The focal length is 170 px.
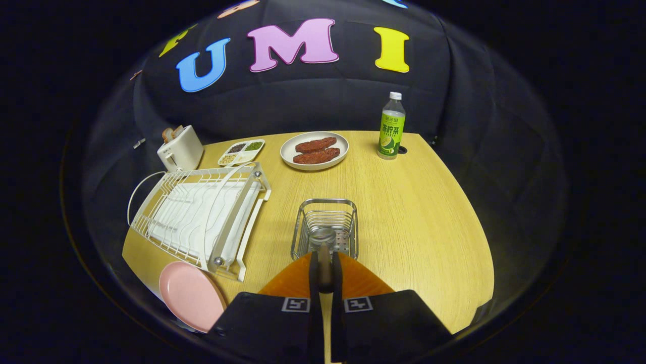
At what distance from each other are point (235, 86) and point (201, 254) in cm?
70.9

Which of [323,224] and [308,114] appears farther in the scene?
[308,114]

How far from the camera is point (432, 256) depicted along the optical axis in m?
0.229

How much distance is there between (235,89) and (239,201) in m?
0.600

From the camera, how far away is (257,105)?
1.867 ft

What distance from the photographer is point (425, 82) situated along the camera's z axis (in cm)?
49.3

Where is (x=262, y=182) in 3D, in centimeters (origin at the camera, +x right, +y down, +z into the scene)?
(-14.8, -1.5, 35.9)

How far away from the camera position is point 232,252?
0.243m

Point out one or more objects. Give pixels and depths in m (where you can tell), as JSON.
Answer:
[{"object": "white round plate", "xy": [315, 150], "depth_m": 0.476}, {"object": "bottle", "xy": [391, 126], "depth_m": 0.369}, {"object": "white divided dish", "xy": [241, 152], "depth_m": 0.506}, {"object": "pale wood-grain table", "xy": [419, 212], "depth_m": 0.304}, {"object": "dish rack", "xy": [202, 217]}, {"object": "wire basket", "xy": [325, 222]}]

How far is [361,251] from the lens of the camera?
0.849 feet

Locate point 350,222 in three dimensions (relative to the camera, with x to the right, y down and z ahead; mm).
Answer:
(39, 65, 272)

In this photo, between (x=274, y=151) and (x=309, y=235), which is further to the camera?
(x=274, y=151)

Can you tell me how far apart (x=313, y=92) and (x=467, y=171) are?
31.91 inches

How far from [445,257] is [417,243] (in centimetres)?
6.9

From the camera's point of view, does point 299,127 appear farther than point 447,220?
Yes

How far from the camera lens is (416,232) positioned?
272mm

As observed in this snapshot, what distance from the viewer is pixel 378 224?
296mm

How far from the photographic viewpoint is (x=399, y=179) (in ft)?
1.260
